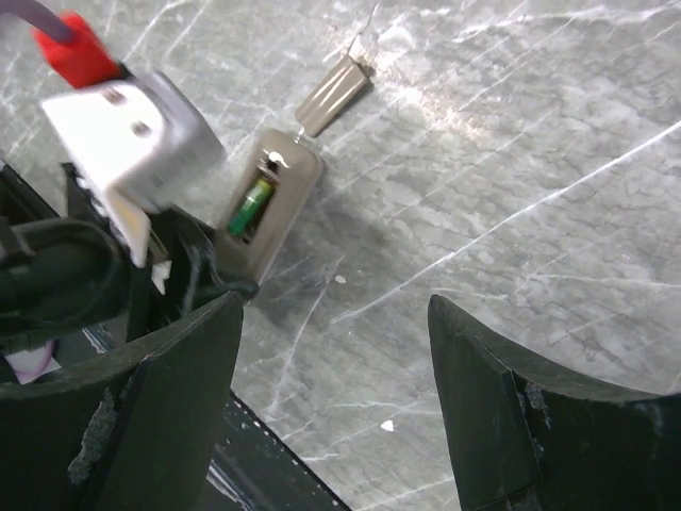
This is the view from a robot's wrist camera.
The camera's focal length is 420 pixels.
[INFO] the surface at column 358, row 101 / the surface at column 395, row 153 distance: 44 mm.
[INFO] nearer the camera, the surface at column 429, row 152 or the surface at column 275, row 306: The surface at column 429, row 152.
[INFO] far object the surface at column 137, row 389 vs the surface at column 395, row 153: The surface at column 395, row 153.
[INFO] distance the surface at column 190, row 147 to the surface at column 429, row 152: 157 mm.
